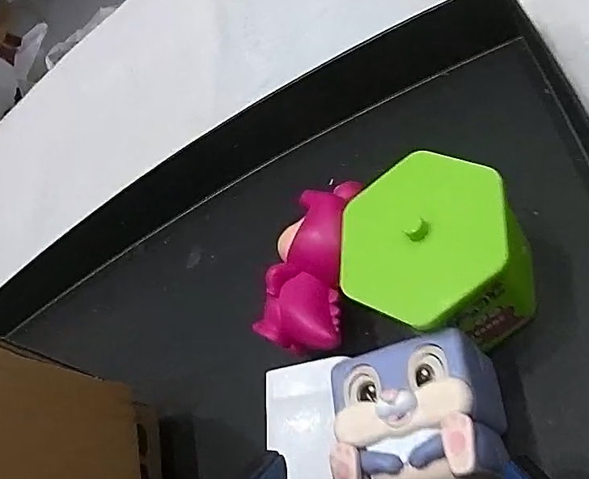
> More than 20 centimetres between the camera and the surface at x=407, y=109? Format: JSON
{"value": true}
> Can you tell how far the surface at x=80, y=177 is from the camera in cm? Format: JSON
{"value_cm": 42.7}
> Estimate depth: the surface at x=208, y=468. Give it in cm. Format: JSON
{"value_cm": 24.6}
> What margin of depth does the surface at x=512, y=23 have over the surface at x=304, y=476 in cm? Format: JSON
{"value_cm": 5.1}
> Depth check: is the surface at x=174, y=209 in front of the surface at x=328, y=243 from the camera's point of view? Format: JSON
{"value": false}
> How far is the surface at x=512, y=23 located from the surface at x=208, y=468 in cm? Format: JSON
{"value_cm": 23.5}
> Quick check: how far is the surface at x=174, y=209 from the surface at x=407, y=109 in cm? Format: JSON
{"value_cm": 13.6}
